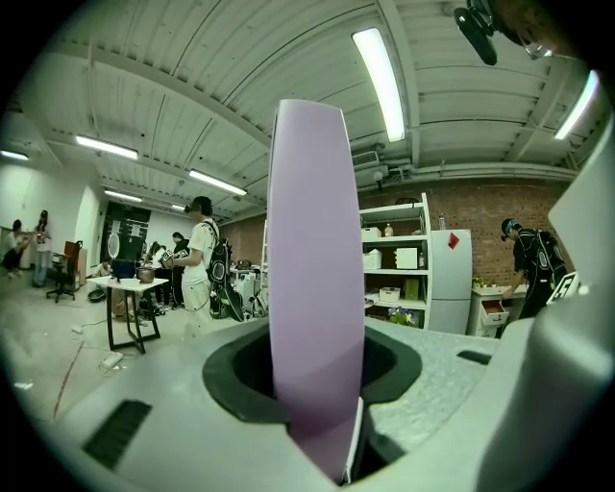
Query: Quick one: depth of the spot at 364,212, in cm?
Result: 212.5 cm.
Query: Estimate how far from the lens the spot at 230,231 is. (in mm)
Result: 5691 mm.
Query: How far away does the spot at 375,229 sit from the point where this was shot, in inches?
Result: 78.5 in.
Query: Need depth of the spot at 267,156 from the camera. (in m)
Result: 2.424 m.
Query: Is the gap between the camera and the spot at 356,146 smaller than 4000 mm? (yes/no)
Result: Yes.
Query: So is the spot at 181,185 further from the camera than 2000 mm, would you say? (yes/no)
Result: Yes.
